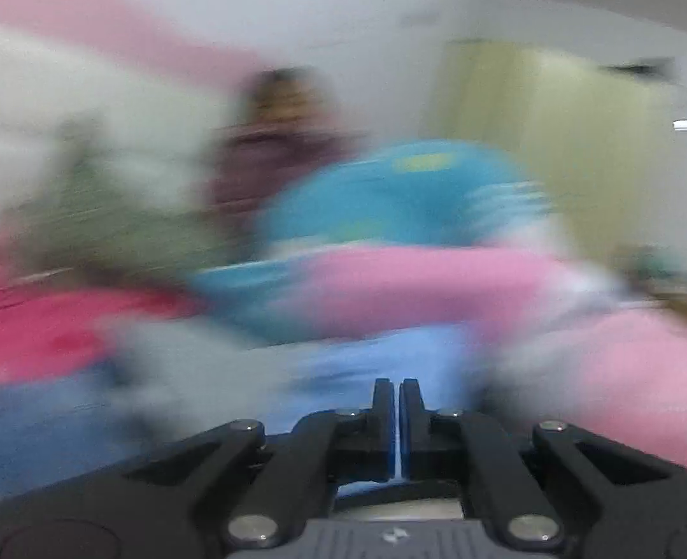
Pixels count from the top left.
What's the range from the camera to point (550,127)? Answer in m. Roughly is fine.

Around 1.92 m.

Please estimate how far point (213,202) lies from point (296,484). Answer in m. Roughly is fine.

Straight line: 1.13 m.

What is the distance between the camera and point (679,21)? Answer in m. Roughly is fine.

The depth is 1.81 m.

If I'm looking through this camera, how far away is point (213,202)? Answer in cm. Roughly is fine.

About 113 cm.

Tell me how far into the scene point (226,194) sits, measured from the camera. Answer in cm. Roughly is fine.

The camera is 112 cm from point (226,194).

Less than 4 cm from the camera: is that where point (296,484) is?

no

